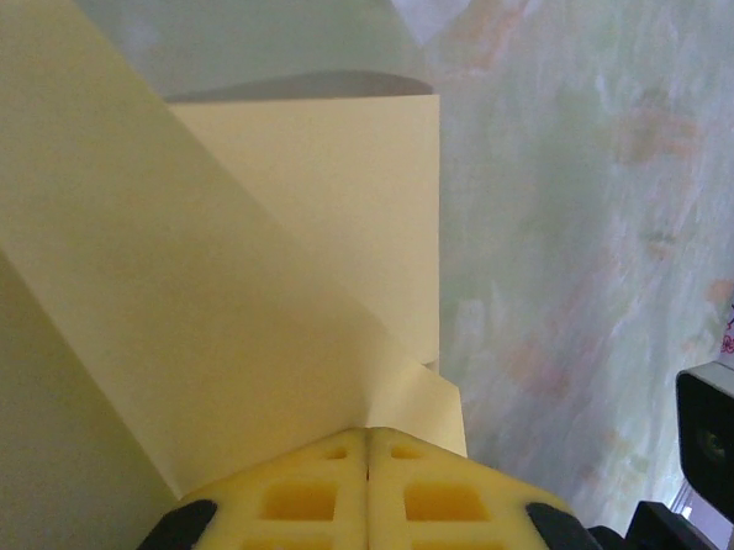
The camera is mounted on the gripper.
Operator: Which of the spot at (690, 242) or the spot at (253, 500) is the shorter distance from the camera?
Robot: spot at (253, 500)
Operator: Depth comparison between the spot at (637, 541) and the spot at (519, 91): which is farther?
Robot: spot at (637, 541)
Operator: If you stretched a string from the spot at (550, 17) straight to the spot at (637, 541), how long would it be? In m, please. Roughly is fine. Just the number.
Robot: 0.17
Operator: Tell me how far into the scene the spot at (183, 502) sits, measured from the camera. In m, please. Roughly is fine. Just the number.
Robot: 0.06
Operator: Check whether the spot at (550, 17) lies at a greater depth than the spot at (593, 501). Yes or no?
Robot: no
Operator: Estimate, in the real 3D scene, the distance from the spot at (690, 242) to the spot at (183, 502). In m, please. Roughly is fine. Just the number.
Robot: 0.32
